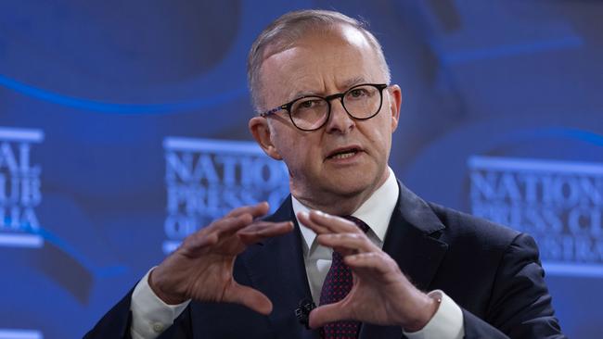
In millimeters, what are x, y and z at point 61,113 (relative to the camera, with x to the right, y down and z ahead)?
(-904, -211, 7215)

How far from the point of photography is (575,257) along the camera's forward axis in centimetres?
774

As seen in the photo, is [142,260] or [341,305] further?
[142,260]

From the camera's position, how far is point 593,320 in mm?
7875

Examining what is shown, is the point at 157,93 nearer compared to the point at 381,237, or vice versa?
the point at 381,237

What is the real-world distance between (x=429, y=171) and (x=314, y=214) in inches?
163

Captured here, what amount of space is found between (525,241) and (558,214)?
3.21 m

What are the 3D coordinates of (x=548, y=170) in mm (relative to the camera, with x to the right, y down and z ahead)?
(1022, 6, 7914)

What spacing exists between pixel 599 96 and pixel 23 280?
8.99 ft

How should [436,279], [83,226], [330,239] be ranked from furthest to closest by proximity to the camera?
[83,226] → [436,279] → [330,239]

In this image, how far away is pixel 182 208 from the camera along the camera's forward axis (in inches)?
284

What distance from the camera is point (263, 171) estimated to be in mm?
7406

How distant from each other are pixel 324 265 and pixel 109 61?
281cm

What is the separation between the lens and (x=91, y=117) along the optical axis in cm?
727

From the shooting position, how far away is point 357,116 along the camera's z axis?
4.69m

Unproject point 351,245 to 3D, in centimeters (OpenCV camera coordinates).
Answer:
(9, 14, 359)

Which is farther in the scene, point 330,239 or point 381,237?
point 381,237

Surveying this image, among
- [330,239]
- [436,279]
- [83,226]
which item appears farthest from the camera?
[83,226]

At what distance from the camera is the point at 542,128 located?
26.4 ft

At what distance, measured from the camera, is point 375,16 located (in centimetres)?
794

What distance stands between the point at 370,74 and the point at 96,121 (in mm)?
2610

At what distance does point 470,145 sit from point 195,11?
49.6 inches

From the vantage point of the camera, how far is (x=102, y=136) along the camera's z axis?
725 cm
